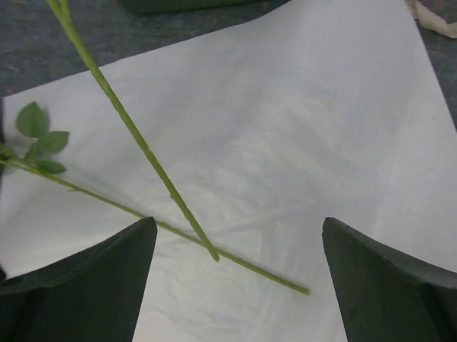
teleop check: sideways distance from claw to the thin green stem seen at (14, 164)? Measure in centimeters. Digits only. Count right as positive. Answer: -30.4
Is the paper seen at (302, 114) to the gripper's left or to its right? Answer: right
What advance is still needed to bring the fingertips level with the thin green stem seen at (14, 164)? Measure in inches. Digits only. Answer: 7.8
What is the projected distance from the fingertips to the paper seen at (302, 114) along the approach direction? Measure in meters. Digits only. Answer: 0.216
